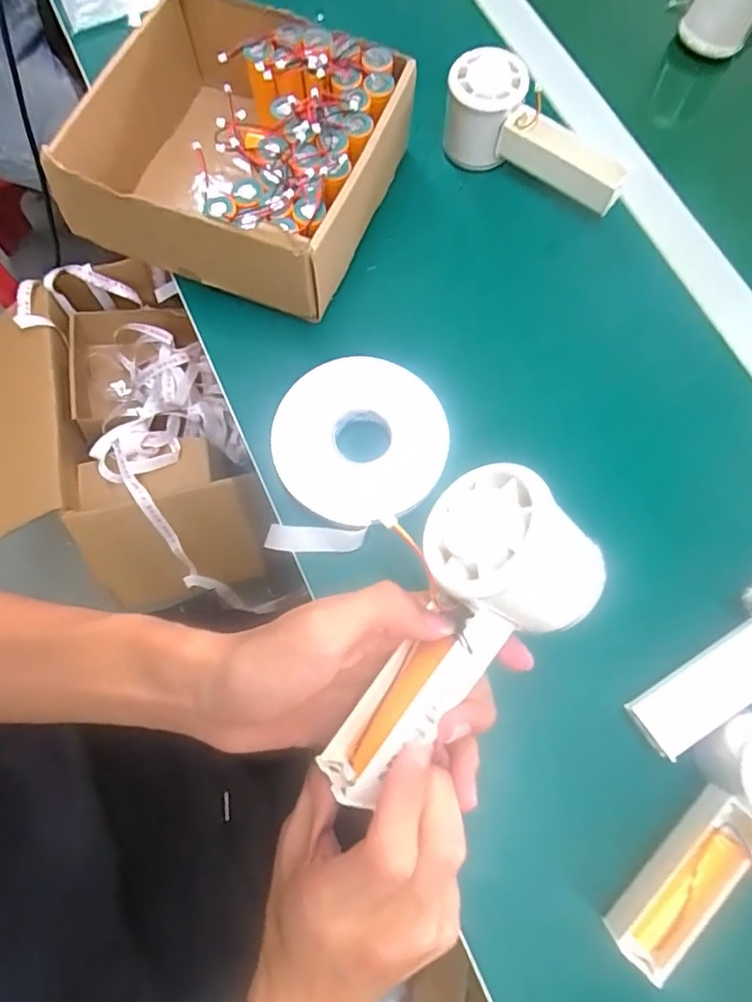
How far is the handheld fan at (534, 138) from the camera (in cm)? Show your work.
Endpoints: (445, 109), (625, 171)
Physical span ≈ 14.5 cm
Apparent span = √((625 - 445)² + (171 - 109)²) = 190 px
Focal length ≈ 550 px
Depth = focal length · physical span / apparent span = 550 · 14.5 / 190 = 42.0 cm
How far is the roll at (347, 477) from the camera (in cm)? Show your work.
Endpoints: (356, 356), (356, 550)
Physical span ≈ 13.0 cm
Apparent span = 550 - 356 = 194 px
Depth = focal length · physical span / apparent span = 550 · 13.0 / 194 = 36.9 cm
